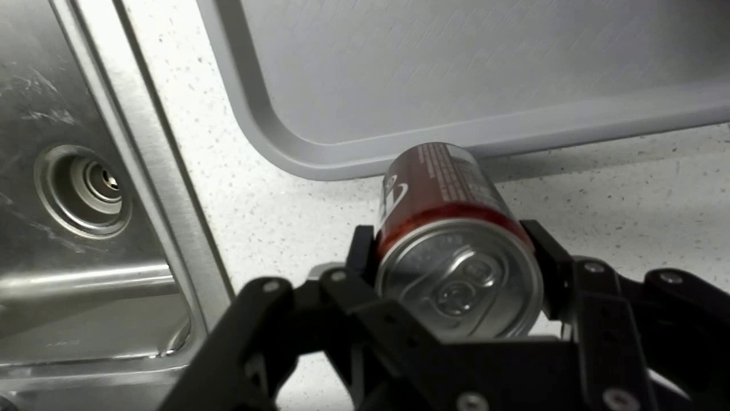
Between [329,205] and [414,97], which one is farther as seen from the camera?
[329,205]

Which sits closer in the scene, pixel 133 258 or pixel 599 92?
pixel 599 92

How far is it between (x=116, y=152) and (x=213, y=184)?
76 mm

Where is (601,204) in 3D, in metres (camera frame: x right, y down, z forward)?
(0.153, 0.002, 0.274)

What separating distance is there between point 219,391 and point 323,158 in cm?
20.2

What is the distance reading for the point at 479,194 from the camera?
0.145 meters

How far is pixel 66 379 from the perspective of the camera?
409 mm

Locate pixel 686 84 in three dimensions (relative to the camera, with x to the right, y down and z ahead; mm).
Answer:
(180, -66, 236)

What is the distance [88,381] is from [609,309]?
47.6cm

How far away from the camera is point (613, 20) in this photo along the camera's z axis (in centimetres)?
22.8

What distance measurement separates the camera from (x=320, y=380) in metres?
0.368

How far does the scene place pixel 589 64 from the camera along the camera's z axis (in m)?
0.238

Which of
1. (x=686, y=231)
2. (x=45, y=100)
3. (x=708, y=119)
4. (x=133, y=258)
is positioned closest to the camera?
(x=708, y=119)

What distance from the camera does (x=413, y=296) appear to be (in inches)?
5.47

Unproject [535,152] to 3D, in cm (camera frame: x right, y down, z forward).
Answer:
(10.6, -3.1, 26.5)

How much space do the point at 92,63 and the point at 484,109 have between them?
258mm

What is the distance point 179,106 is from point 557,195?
0.260 meters

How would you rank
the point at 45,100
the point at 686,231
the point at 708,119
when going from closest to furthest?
1. the point at 708,119
2. the point at 686,231
3. the point at 45,100

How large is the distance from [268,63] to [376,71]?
0.223ft

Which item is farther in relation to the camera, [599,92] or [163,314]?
[163,314]

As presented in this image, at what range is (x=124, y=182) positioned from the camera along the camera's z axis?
0.475 m

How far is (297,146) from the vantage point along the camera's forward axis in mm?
273

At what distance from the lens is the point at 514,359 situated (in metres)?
0.089
